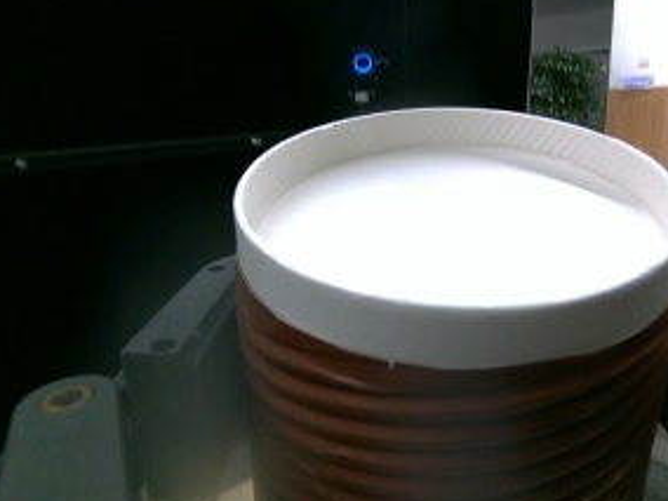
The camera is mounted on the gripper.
Q1. Determine the distance from the spot at 624,62 to the spot at 572,95. Use cm. Digits only.
A1. 60

Q2. How far off is the spot at 624,62 from whoever took this picture, in cm? Digits only.
A2. 427

Q3. The spot at 572,95 is how far from the camera, in cm? Digits only.
A3. 423

Q4. Where along the depth axis is the spot at 184,130, counting from the camera, in cm? Digits only.
A4. 130

